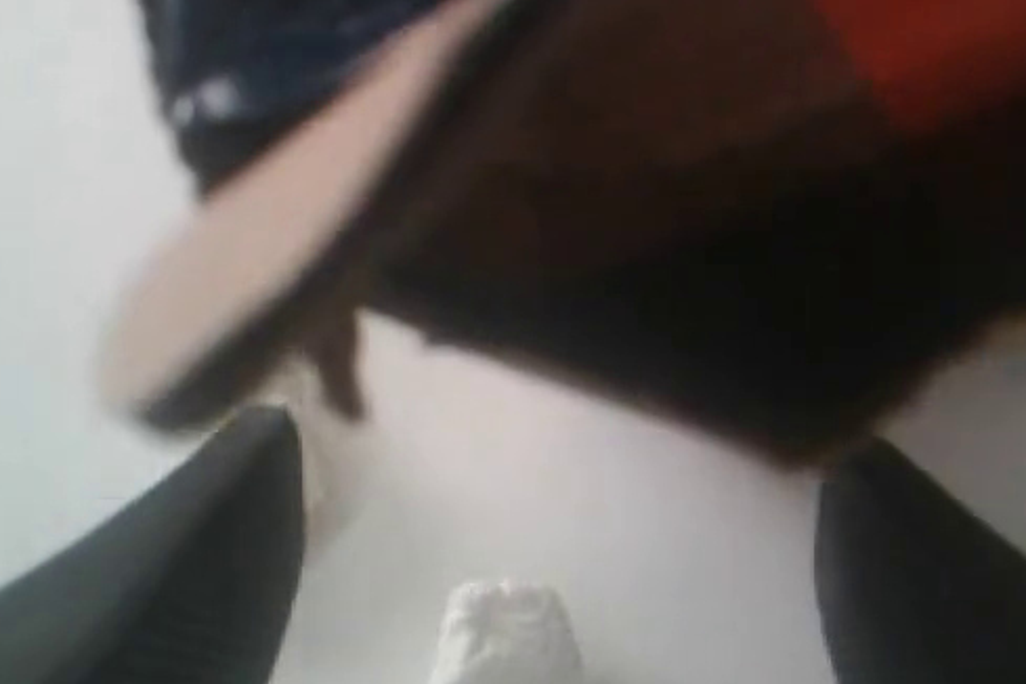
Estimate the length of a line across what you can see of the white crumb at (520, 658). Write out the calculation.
Actual span: about 2.2 cm
Edge pixels: (435, 658), (580, 658)
Span in pixels = 580 - 435 = 145 px
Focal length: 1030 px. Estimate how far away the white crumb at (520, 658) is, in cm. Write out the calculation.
Depth = focal length * actual span / span in pixels = 1030 * 2.2 / 145 = 15.6 cm
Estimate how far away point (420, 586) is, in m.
0.17
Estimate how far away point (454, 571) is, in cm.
17.6
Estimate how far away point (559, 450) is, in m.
0.19
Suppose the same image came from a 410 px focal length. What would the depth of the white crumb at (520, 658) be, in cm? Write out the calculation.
Depth = focal length * actual span / span in pixels = 410 * 2.2 / 145 = 6.2 cm
